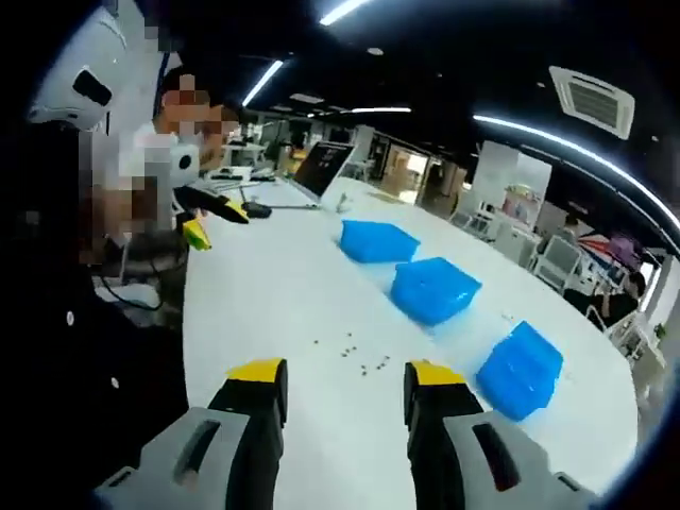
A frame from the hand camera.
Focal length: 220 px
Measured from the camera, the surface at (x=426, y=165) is 3.66 m away.
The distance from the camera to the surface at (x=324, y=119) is 4.34 m.
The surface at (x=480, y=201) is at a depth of 3.40 m.
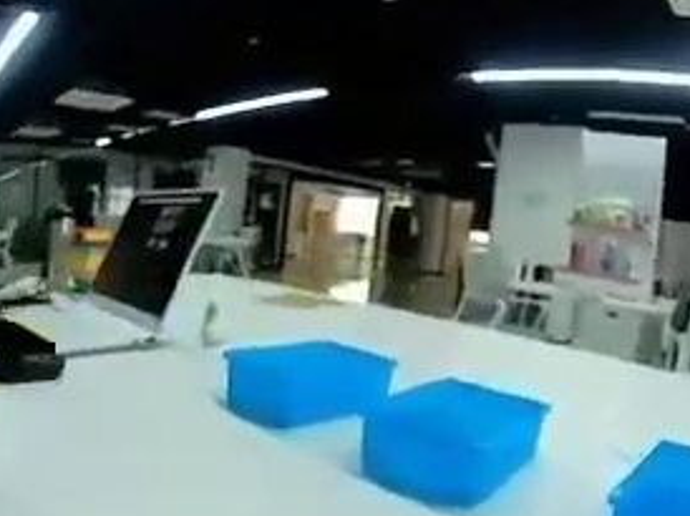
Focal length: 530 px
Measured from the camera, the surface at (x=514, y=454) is 0.42 m away.
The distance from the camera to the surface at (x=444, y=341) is 1.05 m.
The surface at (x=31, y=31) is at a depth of 3.51 m.
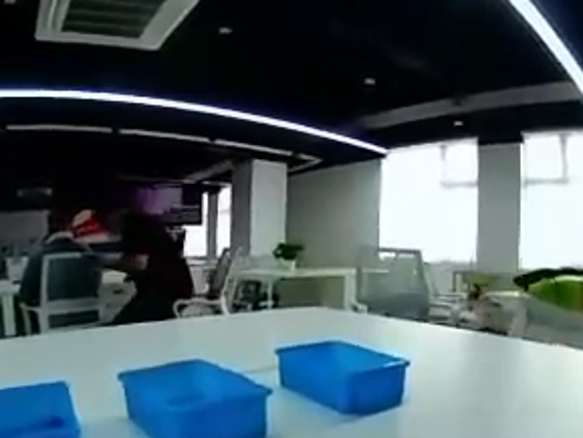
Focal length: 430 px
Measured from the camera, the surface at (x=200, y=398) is 0.50 m away.
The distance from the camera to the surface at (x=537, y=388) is 0.53 m.
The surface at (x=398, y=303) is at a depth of 2.35 m.
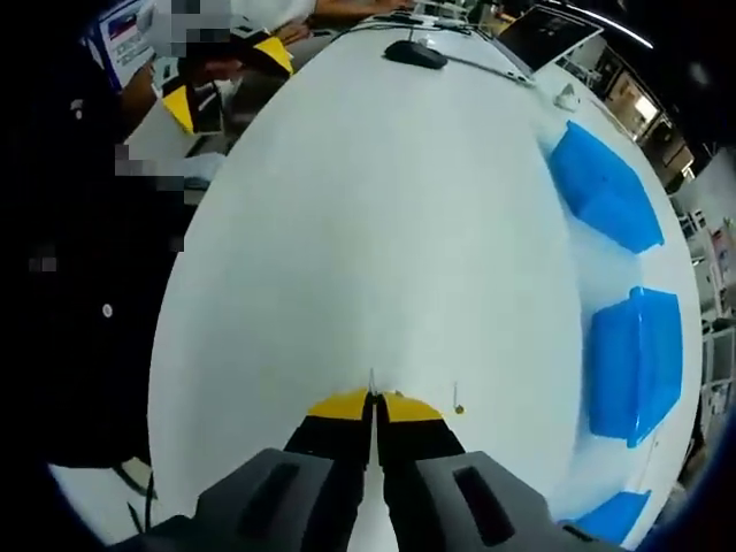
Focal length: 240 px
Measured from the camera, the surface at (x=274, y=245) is 0.15 m away.
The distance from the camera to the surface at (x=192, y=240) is 0.15 m.
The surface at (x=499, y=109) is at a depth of 0.23 m.
